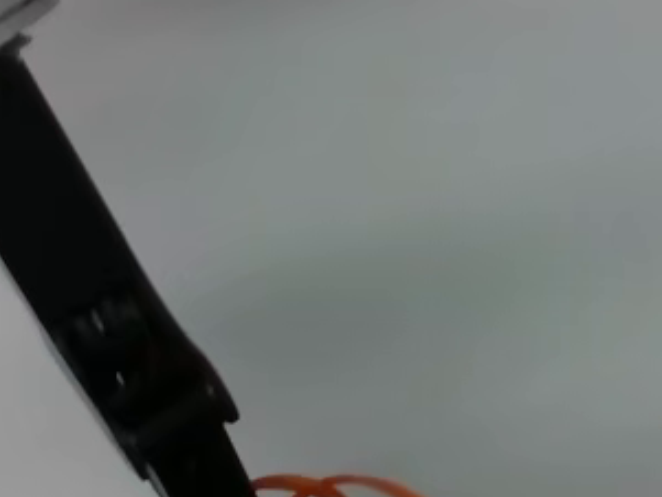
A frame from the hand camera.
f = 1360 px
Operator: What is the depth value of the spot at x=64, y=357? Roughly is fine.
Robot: 25 centimetres.
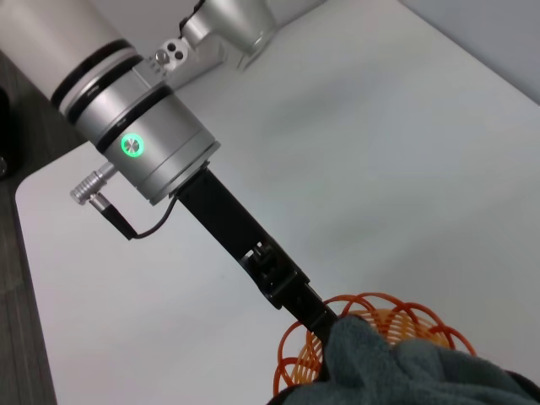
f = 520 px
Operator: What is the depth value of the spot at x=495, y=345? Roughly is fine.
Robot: 39 centimetres.
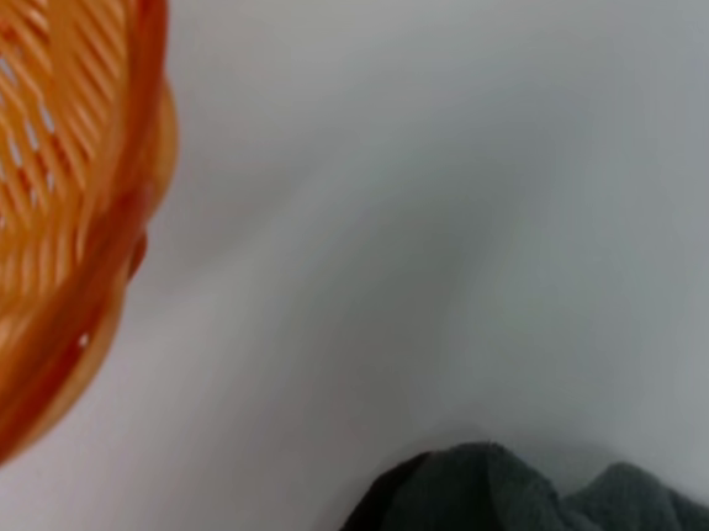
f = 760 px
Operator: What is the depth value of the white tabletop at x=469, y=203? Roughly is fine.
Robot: 22 centimetres.
